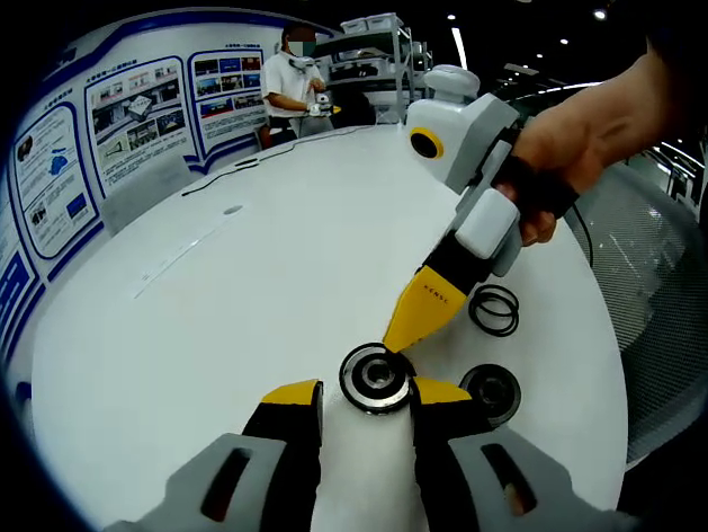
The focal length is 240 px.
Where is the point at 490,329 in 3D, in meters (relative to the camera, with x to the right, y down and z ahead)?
(0.107, 0.050, 0.161)

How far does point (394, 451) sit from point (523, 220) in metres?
0.161

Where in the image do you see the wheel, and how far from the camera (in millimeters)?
(377,379), 126 millimeters

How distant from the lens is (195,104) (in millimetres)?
1421

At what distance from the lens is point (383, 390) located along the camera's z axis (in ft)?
0.395

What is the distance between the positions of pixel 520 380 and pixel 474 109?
0.178 meters

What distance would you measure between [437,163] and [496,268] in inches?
3.34

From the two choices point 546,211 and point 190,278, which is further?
point 190,278

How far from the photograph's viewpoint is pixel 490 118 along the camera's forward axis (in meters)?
0.101

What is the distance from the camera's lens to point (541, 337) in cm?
14.5

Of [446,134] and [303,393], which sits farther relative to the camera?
[446,134]

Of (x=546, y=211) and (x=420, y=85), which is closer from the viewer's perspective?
(x=546, y=211)

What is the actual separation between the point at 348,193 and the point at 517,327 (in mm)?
337

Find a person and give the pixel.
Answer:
[297, 62]

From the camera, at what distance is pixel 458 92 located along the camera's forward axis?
0.115 m

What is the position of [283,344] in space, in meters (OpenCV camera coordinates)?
(-0.056, 0.061, 0.174)

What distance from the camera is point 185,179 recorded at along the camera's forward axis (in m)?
0.794

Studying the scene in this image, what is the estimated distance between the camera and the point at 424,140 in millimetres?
141

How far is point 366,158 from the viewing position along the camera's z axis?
61.7 centimetres
